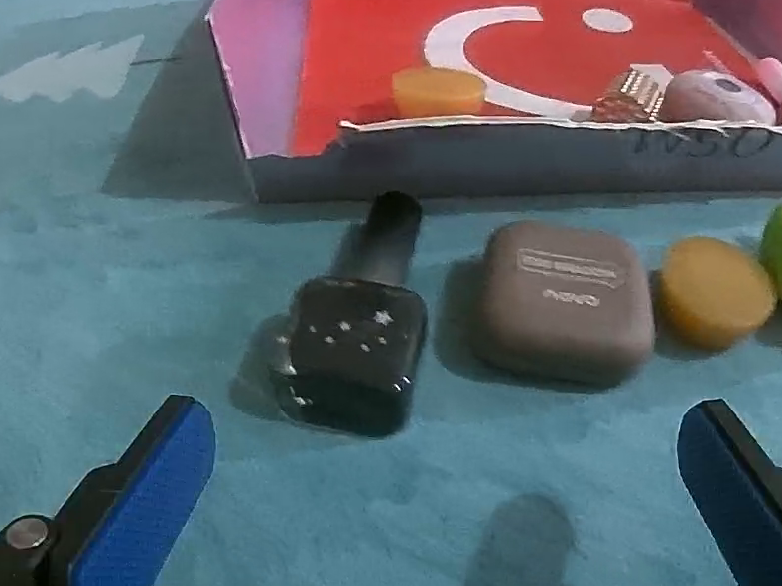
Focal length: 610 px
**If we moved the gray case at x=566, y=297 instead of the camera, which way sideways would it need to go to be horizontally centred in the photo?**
Left.

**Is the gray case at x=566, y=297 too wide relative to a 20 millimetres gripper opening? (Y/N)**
Y.

